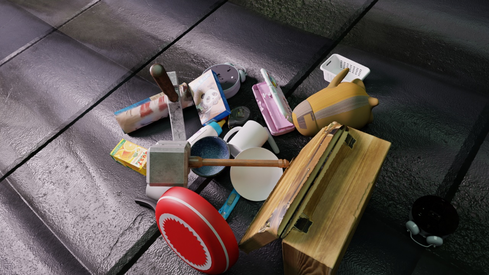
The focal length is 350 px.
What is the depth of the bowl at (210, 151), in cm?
92.0
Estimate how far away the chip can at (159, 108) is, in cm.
105.1
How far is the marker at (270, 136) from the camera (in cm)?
97.9
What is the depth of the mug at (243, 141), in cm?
94.7
